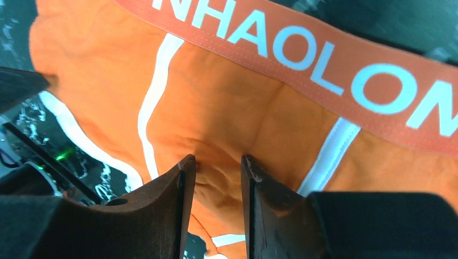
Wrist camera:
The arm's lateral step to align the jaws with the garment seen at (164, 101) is 33 mm left.
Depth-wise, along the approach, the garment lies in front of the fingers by 28 mm.
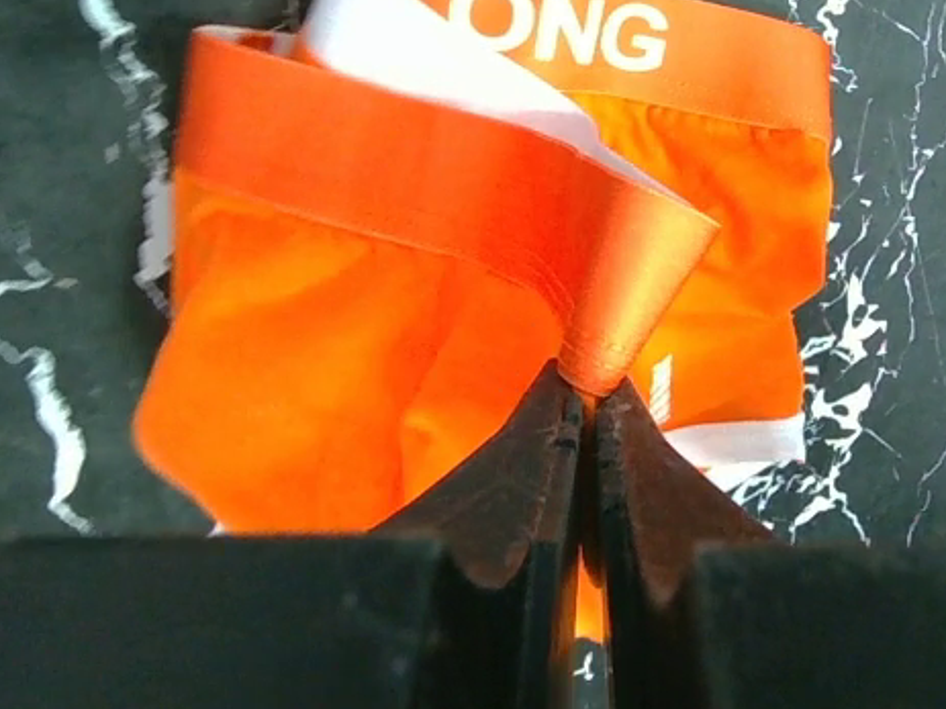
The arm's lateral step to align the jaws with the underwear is 18 mm left.
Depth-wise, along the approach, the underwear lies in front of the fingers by 46 mm.
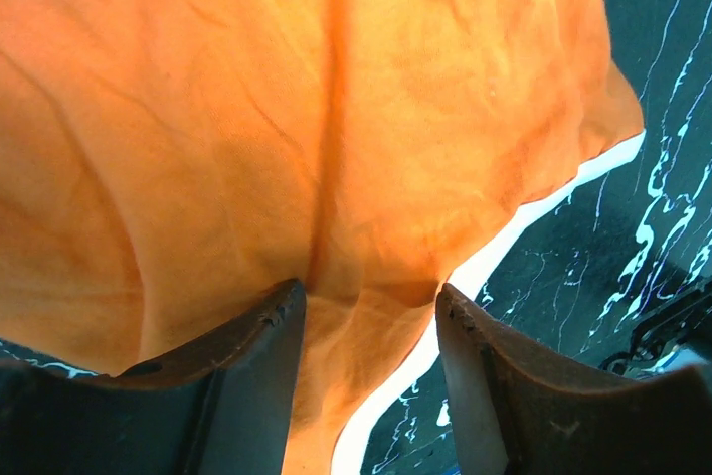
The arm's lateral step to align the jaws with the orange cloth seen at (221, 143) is 36 mm left.
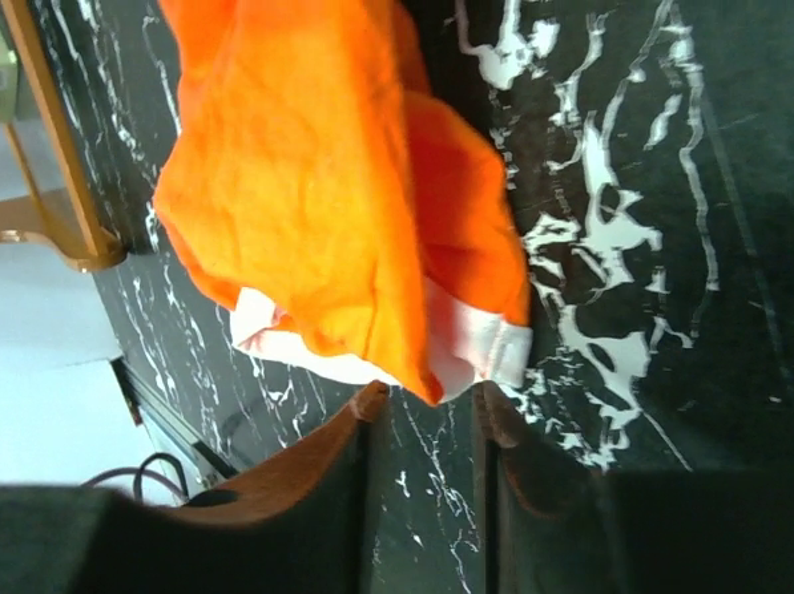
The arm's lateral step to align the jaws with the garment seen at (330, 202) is 26 mm left.
